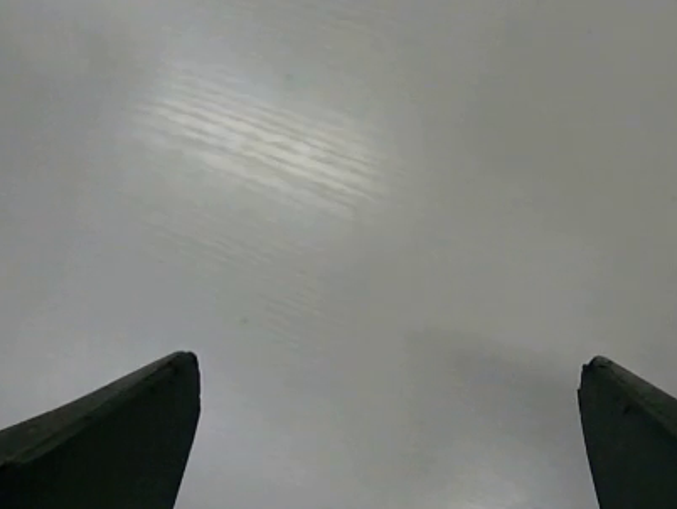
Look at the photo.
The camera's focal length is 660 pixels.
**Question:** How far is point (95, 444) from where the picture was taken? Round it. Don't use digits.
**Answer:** eleven centimetres

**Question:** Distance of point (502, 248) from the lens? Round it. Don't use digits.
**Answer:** thirty centimetres

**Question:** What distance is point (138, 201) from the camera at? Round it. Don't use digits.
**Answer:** thirty-four centimetres

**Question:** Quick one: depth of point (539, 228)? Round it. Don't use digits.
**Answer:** thirty centimetres

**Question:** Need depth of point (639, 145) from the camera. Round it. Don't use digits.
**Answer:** twenty-nine centimetres

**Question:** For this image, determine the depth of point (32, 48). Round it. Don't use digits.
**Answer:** thirty-five centimetres

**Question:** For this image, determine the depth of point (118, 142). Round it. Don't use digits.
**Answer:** thirty-four centimetres

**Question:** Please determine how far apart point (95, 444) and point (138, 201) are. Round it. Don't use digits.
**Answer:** twenty-five centimetres

